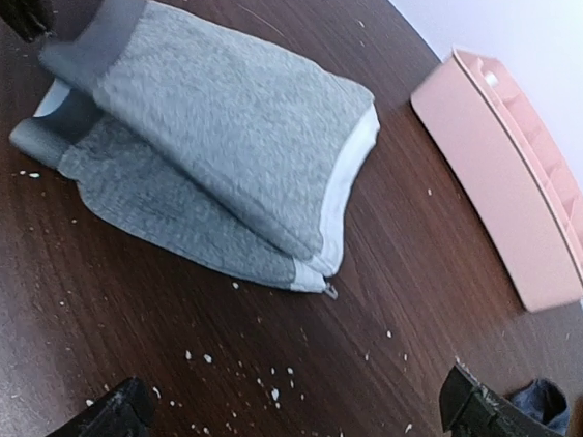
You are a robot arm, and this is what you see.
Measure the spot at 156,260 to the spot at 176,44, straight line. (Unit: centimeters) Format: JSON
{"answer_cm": 14.8}
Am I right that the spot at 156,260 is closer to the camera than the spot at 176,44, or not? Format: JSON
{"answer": true}
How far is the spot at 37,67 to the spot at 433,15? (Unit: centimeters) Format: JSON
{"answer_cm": 57.7}
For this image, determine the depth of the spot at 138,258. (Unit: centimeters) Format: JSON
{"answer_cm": 16.2}
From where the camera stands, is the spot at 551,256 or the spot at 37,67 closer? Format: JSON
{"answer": "spot at 37,67"}
